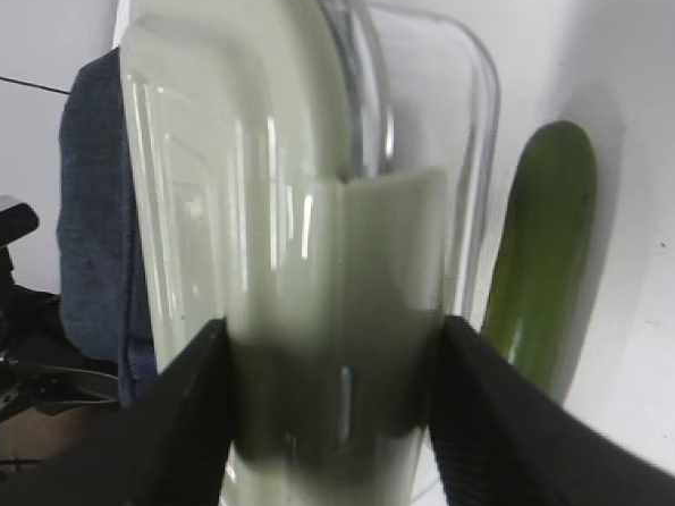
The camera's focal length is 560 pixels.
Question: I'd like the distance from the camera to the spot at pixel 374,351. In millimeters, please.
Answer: About 96 mm

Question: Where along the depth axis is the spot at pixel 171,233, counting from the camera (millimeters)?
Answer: About 136 mm

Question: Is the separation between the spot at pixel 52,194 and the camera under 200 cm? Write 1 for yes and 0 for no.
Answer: 1

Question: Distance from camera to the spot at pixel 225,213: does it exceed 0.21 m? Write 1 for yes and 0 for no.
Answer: 0

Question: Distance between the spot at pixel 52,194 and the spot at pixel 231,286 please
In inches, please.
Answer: About 33.0 in

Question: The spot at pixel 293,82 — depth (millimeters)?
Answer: About 87 mm

